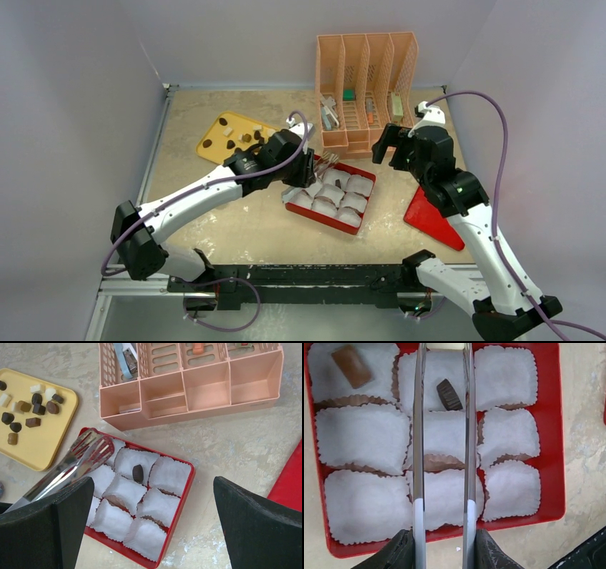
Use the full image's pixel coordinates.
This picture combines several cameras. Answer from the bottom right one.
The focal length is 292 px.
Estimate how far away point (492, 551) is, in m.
0.110
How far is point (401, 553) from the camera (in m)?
0.107
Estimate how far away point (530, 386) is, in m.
0.348
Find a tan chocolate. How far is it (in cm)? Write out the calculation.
Pixel: (351, 366)
Endpoints: (342, 371), (361, 360)
Size in pixels = √((361 - 342)² + (371 - 360)²) = 22 px
True size ≈ 2.1 cm
Distance from the camera = focal length × true size / size in pixels = 292 × 2.1 / 22 = 27.9 cm
